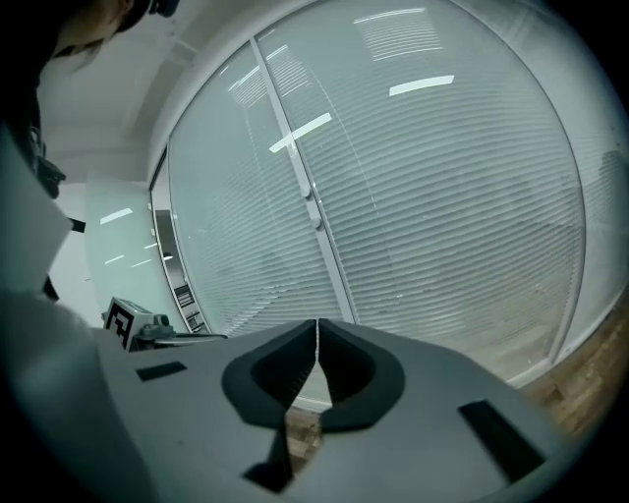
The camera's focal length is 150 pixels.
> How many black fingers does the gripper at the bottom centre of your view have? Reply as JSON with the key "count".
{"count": 2}
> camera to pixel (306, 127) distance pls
About 40.1 centimeters.
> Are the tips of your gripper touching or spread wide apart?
The tips are together or very nearly touching.
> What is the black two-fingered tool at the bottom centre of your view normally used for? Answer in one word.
Gripping
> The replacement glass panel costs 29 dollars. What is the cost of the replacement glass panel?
29 dollars
